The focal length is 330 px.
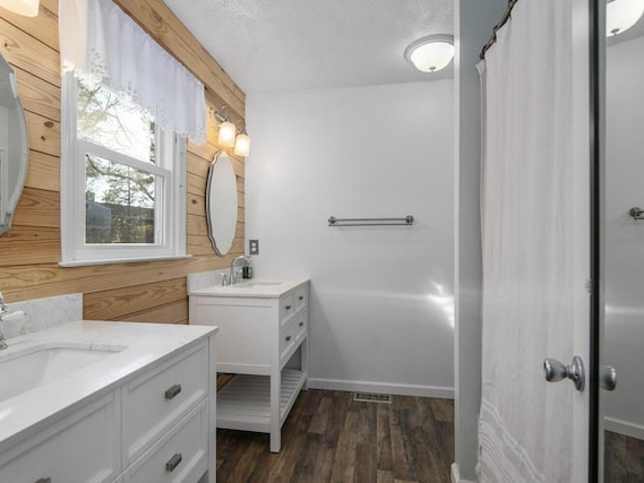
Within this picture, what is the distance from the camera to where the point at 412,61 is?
7.24 ft

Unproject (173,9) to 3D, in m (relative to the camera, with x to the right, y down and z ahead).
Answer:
(-0.78, -1.22, 1.72)

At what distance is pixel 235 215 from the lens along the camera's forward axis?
2491mm

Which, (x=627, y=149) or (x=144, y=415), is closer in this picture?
(x=627, y=149)

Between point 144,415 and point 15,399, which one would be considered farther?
point 144,415

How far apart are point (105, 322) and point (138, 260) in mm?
382

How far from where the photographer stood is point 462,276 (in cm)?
146

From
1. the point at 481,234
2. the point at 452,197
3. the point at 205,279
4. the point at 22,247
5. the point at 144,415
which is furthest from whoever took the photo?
the point at 452,197

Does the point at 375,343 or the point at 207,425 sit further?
the point at 375,343

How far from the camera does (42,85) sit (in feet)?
3.52

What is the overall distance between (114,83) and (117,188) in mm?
441

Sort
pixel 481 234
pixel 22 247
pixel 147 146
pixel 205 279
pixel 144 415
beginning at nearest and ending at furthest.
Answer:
1. pixel 144 415
2. pixel 22 247
3. pixel 481 234
4. pixel 147 146
5. pixel 205 279

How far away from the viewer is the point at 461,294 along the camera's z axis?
1456 millimetres

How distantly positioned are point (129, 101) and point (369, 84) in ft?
5.70

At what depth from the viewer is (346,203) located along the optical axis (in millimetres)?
2577

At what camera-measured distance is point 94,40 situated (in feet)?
3.93

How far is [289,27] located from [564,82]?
1.56 meters

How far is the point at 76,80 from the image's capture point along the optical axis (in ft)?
3.91

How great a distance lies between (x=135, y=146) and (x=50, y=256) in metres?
0.71

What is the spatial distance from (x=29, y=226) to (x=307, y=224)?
5.84ft

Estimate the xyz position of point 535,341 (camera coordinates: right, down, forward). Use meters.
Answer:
(0.60, 0.28, 0.95)

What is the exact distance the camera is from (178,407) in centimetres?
100

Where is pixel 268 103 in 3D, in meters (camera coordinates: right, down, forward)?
(-0.43, -1.12, 2.66)
